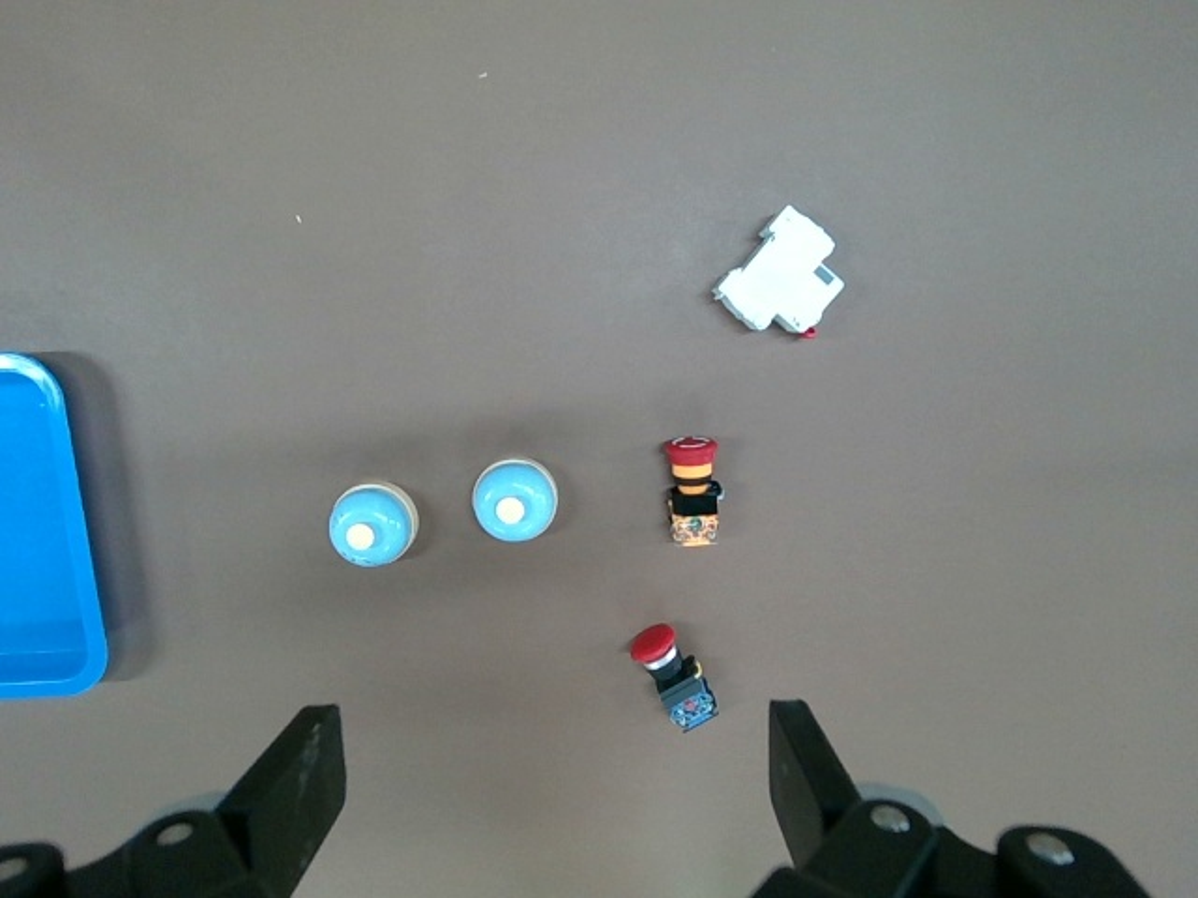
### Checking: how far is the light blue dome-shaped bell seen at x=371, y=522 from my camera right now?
515 millimeters.

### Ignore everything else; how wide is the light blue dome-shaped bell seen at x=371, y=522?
62 millimeters.

